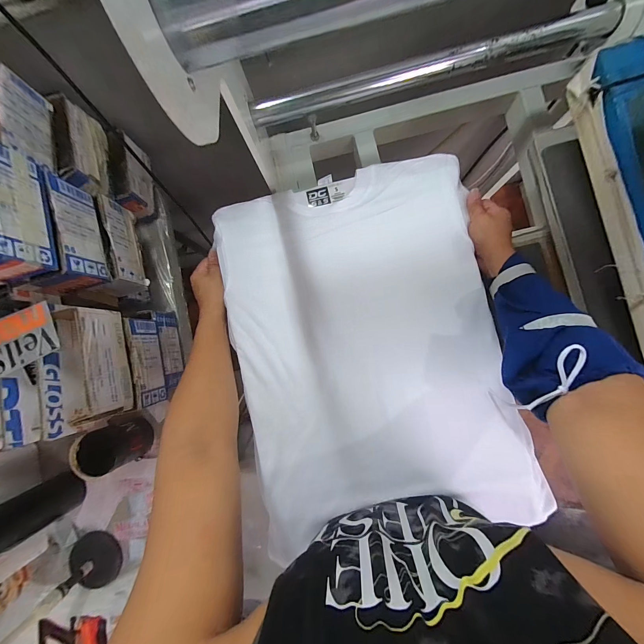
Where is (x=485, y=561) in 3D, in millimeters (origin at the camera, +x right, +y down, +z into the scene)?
(120, 176, 202)

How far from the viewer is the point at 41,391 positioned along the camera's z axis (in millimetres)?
358

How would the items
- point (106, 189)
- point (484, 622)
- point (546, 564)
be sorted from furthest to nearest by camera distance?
point (106, 189) > point (546, 564) > point (484, 622)

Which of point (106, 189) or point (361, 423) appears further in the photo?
point (106, 189)

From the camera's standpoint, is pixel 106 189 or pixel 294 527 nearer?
pixel 294 527

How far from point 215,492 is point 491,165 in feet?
3.802

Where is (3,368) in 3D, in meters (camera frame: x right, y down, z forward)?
(-0.425, 0.062, 0.366)

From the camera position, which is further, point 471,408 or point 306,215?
point 306,215

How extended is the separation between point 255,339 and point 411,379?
25.7cm

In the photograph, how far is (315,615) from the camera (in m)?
0.185

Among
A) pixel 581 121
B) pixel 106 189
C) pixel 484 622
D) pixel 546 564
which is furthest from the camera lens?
pixel 106 189

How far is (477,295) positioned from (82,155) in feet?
2.288

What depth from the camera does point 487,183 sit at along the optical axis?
96.6 cm

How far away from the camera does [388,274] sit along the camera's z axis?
434 millimetres

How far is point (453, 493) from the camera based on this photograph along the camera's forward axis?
0.404m

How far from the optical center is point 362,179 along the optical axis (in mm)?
465

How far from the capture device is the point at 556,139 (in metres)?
0.427

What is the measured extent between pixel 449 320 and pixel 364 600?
13.60 inches

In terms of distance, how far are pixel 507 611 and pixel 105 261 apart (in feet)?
1.989

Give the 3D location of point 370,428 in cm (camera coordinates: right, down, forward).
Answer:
(7.4, 16.3, 42.1)

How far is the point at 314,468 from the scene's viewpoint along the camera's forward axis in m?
0.426

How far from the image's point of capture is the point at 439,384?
42.1 cm

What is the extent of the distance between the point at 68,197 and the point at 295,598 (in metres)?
0.567
